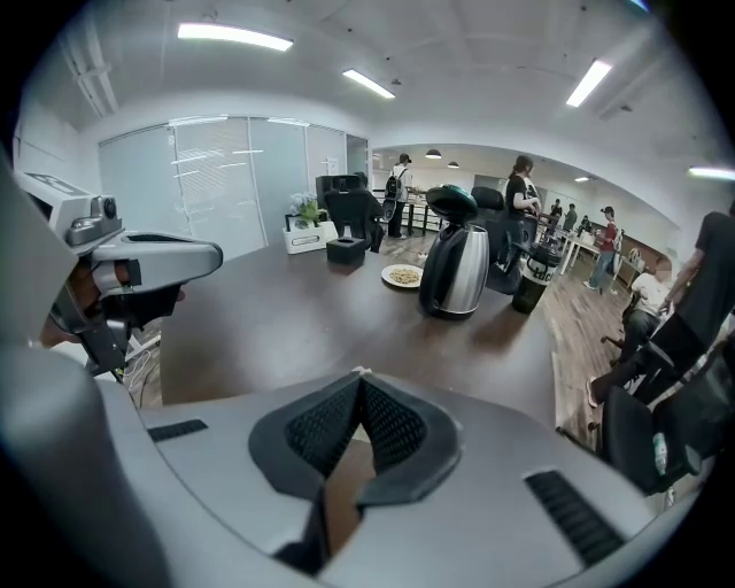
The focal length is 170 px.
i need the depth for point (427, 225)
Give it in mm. 4259
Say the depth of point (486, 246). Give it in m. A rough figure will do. 0.32
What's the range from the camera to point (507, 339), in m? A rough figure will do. 0.32
